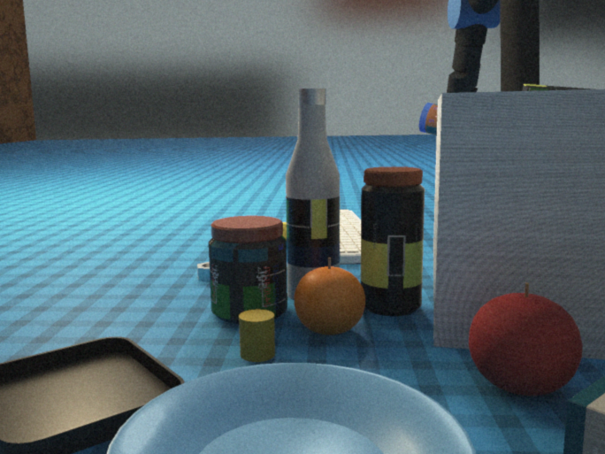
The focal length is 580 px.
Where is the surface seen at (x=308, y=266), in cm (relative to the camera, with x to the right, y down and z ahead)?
(0.6, 4.3, 63.1)

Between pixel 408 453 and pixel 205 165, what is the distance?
2110 mm

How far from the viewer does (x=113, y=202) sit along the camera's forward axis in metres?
1.390

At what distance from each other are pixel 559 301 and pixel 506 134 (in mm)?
146

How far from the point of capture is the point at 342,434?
37.2 cm

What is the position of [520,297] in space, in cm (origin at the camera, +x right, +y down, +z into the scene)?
(15.8, 5.1, 42.6)

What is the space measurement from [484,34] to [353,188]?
536 millimetres

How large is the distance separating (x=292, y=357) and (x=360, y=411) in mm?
120

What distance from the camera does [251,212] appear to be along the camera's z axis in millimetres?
1217

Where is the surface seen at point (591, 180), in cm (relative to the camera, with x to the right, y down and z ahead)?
(22.9, -3.7, 46.6)

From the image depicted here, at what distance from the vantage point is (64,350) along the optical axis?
47.9 cm

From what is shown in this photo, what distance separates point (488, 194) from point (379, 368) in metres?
0.170

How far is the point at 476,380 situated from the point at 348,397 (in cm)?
11.6

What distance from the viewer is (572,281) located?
1.588 ft

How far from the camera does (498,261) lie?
0.494 meters

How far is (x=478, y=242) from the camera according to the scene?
494 mm

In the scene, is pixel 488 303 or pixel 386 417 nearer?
pixel 386 417

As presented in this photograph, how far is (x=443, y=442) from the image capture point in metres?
0.338

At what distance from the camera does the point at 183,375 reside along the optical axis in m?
0.464
